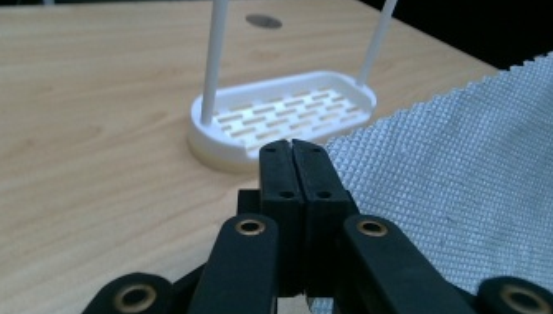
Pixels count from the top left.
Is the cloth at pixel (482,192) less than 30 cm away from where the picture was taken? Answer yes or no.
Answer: Yes
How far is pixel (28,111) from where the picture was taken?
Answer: That's 24.3 cm.
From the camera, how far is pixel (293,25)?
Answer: Estimated at 48.2 cm.
